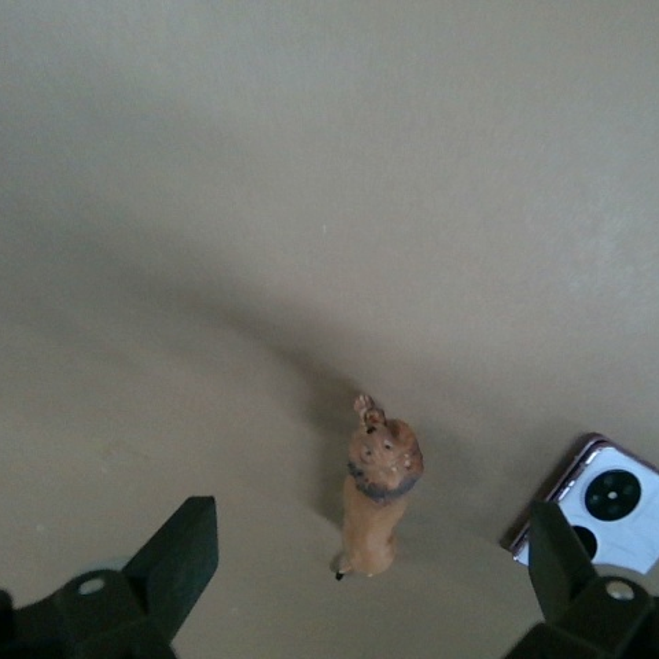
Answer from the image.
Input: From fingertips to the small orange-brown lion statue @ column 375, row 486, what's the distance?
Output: 5.2 cm.
